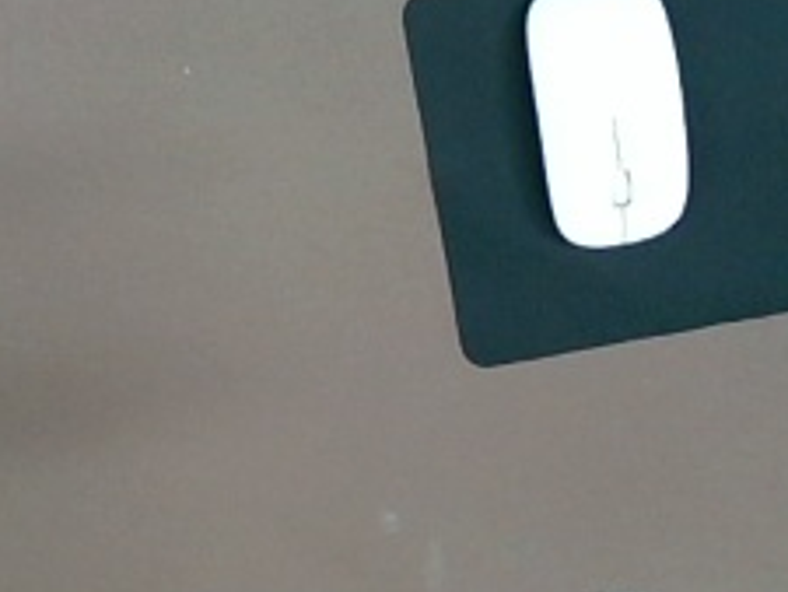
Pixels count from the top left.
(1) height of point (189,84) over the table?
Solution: about 0.000 metres
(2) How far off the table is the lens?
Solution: about 0.553 metres
